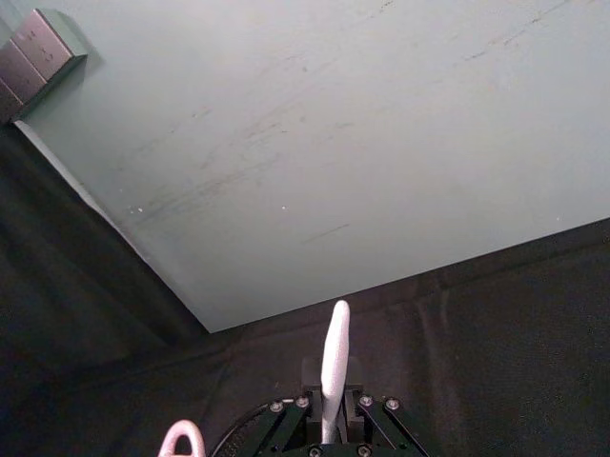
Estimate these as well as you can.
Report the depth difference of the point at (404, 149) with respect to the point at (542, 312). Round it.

36 cm

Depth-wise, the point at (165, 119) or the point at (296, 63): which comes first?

the point at (296, 63)

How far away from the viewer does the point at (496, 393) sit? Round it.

28 cm

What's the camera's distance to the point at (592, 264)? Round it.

32 cm

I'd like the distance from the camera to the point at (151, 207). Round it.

86 cm

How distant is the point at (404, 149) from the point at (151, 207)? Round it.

57 cm

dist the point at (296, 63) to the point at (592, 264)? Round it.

51 cm

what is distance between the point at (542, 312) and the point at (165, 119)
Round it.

70 cm

